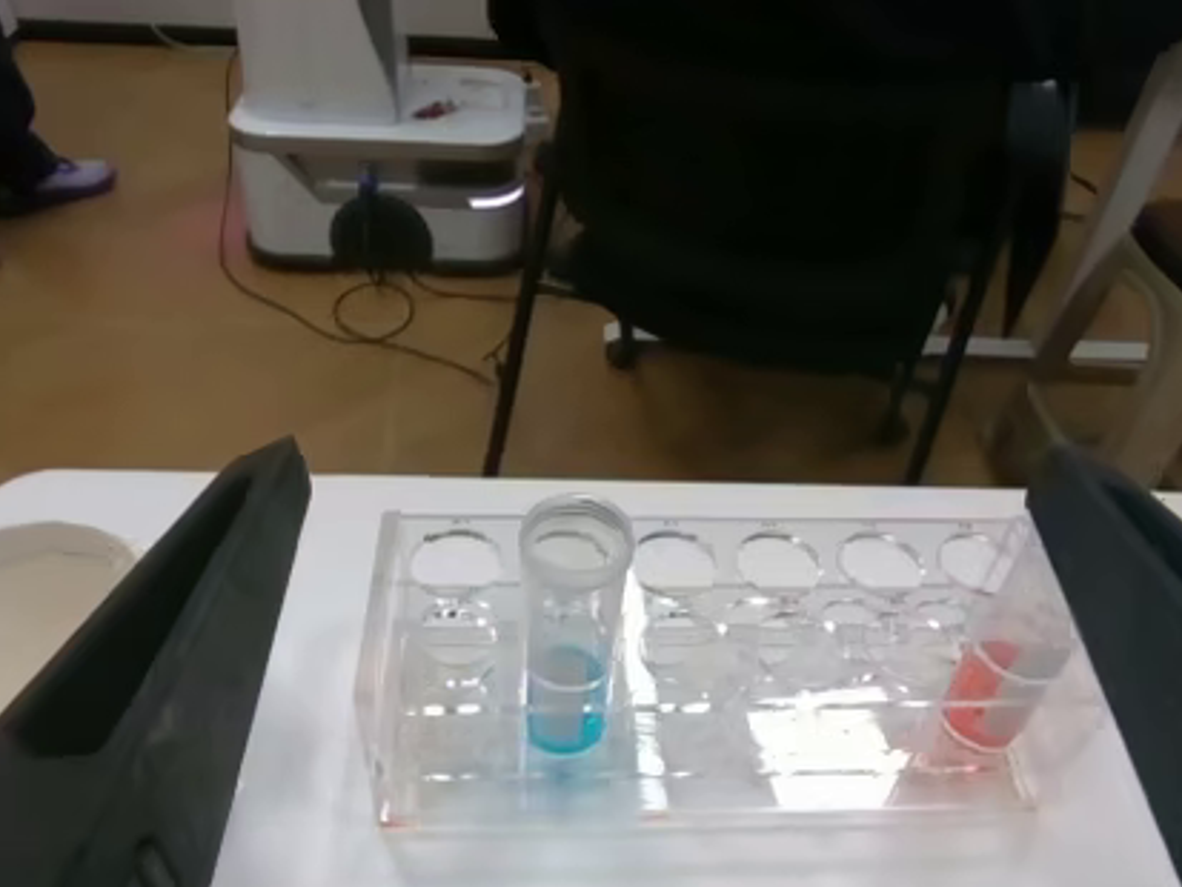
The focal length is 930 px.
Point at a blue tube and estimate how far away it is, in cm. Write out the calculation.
Location: (568, 633)
Edge pixels: (525, 626), (619, 626)
Apparent size = 619 - 525 = 94 px
Real size ~ 2.7 cm
Distance from the camera = focal length * real size / apparent size = 930 * 2.7 / 94 = 26.7 cm
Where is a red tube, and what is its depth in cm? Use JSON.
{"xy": [1000, 676], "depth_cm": 29.2}
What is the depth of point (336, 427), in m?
1.558
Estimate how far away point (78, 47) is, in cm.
272.5
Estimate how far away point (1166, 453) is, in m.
1.280
